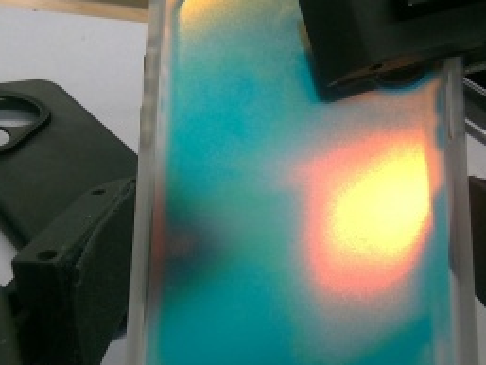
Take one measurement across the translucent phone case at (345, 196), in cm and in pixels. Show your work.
Real size ≈ 6.5 cm
Edge pixels: (138, 196), (464, 196)
Apparent size = 464 - 138 = 326 px
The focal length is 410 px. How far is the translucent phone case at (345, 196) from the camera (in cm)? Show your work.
Depth = focal length · real size / apparent size = 410 · 6.5 / 326 = 8.2 cm
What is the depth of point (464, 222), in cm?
8.0
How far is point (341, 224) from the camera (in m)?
0.08
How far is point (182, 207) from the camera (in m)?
0.08
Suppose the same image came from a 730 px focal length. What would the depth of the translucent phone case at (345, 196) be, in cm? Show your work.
Depth = focal length · real size / apparent size = 730 · 6.5 / 326 = 14.6 cm
